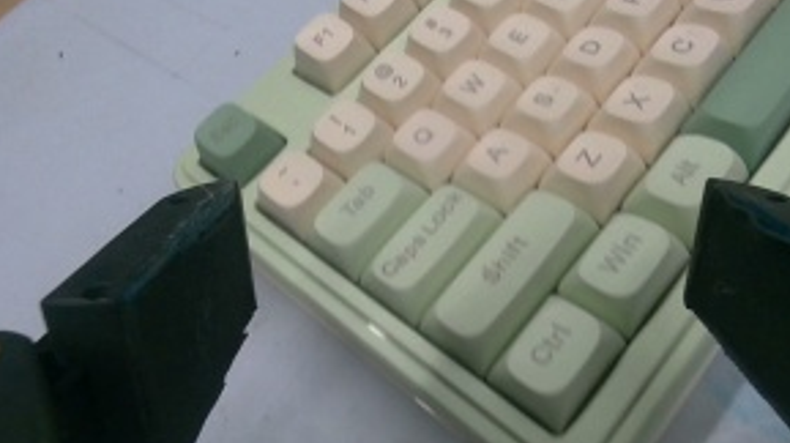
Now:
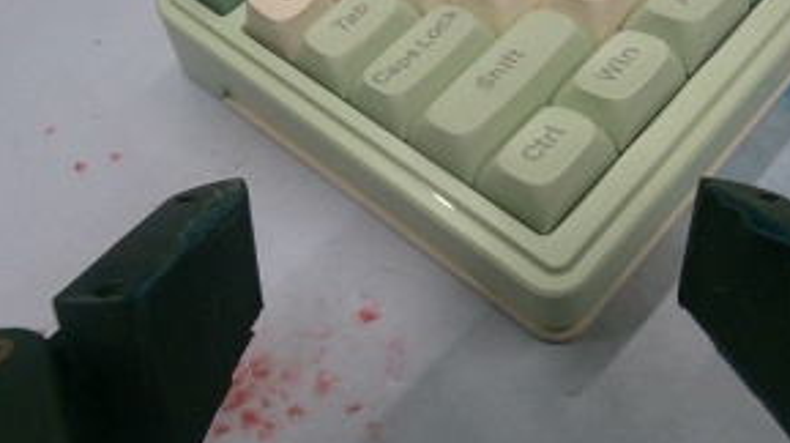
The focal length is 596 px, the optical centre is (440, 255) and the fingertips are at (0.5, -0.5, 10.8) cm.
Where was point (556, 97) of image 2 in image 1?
[561, 283]
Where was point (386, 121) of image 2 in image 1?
[397, 307]
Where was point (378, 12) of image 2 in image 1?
[384, 194]
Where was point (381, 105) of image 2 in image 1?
[391, 294]
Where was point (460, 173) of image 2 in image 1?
[471, 365]
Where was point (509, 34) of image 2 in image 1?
[512, 218]
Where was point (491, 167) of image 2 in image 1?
[502, 367]
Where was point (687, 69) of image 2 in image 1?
[689, 248]
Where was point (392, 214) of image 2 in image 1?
[408, 387]
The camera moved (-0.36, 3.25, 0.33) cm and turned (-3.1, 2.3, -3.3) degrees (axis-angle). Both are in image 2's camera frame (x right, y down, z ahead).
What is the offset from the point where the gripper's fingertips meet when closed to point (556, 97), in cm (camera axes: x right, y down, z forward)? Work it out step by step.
Match in image 1: (561, 283)
Lens distortion: small
With the camera's turn undone = (561, 283) rotated by (3.1, -2.3, 3.3) degrees = (535, 257)
Disparity in y = 257 − 97 = 160 px
Pixels from centre = 257 − 255 = 2 px
Depth = (focal length × move down − pixels from centre × move ahead) / disparity = (596 × 3.25 − 2 × 0.33) / 160 = (1937 − 0.66) / 160 = 1936.34 / 160 = 12.1 cm
Right of the camera = (x − centre x) × depth / focal length = (556 − 440) × 12.1 / 596 = 2.4 cm
Down from the camera = (y − centre y) × depth / focal length = (97 − 255) × 12.1 / 596 = -3.2 cm
From the fingertips = (right, down, depth) − fingertips = (2.4, -3.2, 12.1) − (0.5, -0.5, 10.8) = (1.9, -2.7, 1.3) cm
Between the fingers? no
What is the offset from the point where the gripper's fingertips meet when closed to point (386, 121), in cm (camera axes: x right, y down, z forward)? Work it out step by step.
Match in image 1: (397, 307)
Lens distortion: small
With the camera's turn undone = (397, 307) rotated by (3.1, -2.3, 3.3) degrees = (371, 272)
Disparity in y = 272 − 121 = 151 px
Pixels from centre = 272 − 255 = 17 px
Depth = (focal length × move down − pixels from centre × move ahead) / disparity = (596 × 3.25 − 17 × 0.33) / 151 = (1937 − 5.61) / 151 = 1931.39 / 151 = 12.8 cm
Right of the camera = (x − centre x) × depth / focal length = (386 − 440) × 12.8 / 596 = -1.2 cm
Down from the camera = (y − centre y) × depth / focal length = (121 − 255) × 12.8 / 596 = -2.9 cm
From the fingertips = (right, down, depth) − fingertips = (-1.2, -2.9, 12.8) − (0.5, -0.5, 10.8) = (-1.7, -2.4, 2.0) cm
Between the fingers? no
